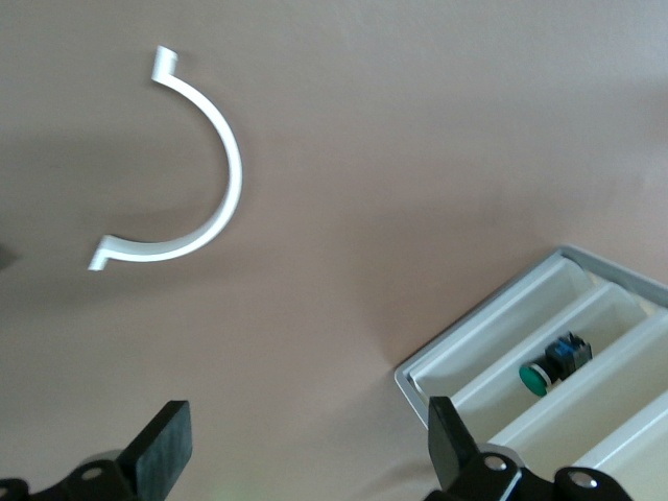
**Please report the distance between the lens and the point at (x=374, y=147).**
39.9 cm.

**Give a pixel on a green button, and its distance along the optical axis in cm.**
(x=550, y=364), 45.2 cm

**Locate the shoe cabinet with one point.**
Can't see any shoe cabinet.

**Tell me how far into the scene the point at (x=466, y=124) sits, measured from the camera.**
41.7 cm.

